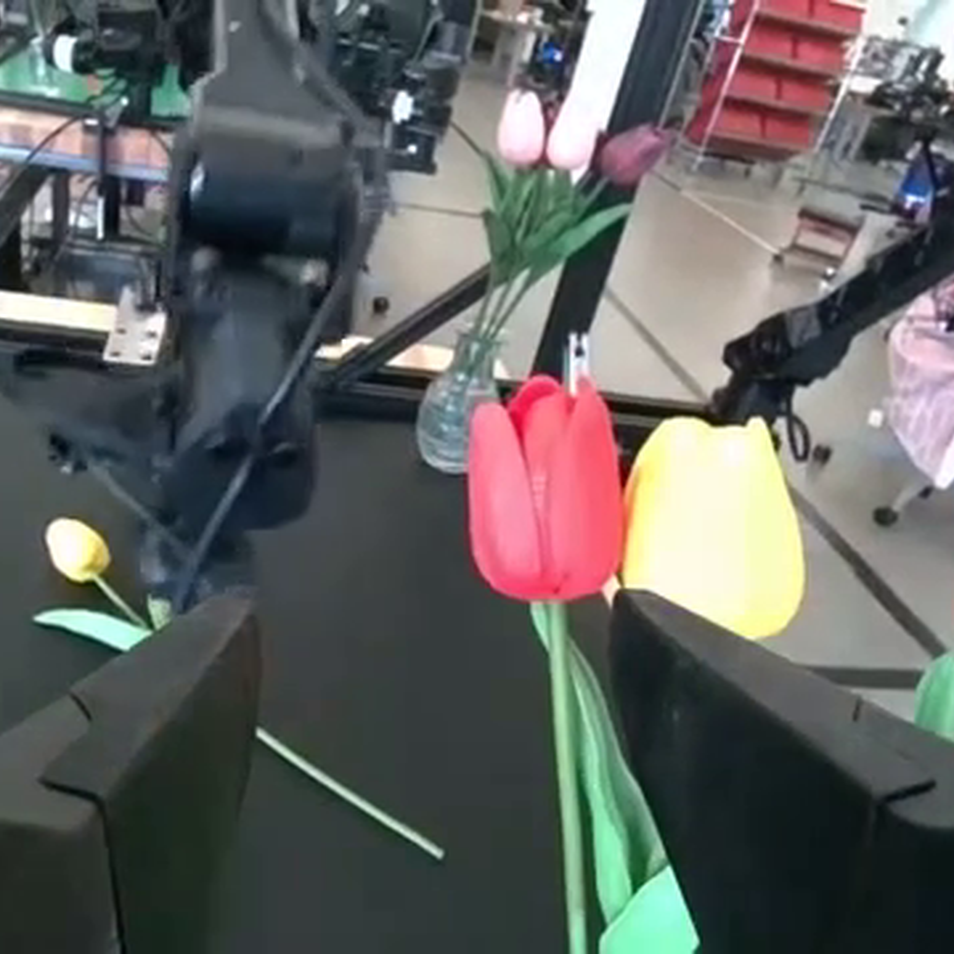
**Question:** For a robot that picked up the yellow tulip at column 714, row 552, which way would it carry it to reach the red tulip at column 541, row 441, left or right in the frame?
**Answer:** Left.

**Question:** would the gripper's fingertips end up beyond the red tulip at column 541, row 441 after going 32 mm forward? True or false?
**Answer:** False.

